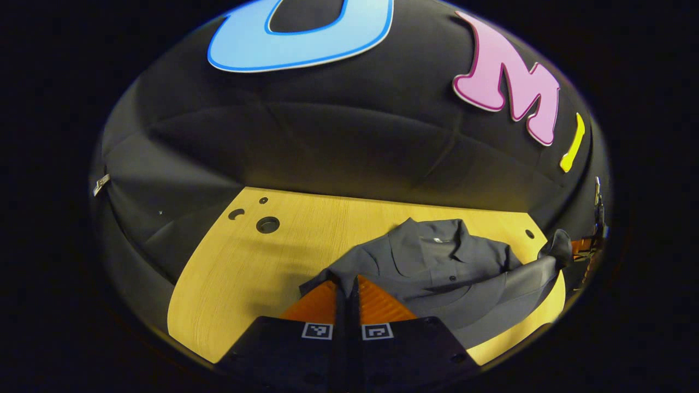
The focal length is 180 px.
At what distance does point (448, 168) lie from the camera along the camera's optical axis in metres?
0.32

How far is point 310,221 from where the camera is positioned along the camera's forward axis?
377mm

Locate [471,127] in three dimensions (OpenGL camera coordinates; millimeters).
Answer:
(223, 151, -234)

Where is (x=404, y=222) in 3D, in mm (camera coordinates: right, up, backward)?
(124, -56, -368)

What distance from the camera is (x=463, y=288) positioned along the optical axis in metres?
0.25

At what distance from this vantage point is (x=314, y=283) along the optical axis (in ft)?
0.80

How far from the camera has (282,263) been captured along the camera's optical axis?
27.9 cm

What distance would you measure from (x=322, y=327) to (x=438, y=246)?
1.151 ft

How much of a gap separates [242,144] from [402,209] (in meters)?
0.41

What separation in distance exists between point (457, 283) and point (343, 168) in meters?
0.36

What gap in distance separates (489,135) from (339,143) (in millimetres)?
298

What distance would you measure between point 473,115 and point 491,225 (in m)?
0.39

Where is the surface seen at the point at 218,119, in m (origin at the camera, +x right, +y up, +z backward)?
(-0.251, 0.176, -0.231)

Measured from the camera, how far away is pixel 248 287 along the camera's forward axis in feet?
0.72

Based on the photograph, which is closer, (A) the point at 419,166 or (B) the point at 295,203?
(A) the point at 419,166

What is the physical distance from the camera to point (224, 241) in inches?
11.45

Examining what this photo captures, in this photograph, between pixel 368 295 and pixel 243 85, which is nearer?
pixel 368 295

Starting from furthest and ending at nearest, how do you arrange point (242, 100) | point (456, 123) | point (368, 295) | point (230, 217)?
1. point (230, 217)
2. point (456, 123)
3. point (242, 100)
4. point (368, 295)

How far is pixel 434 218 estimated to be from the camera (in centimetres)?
41.9

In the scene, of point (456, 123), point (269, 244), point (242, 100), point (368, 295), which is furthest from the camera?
point (269, 244)

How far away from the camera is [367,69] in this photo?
0.18 m

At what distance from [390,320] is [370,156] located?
297 mm

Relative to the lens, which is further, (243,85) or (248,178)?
(248,178)
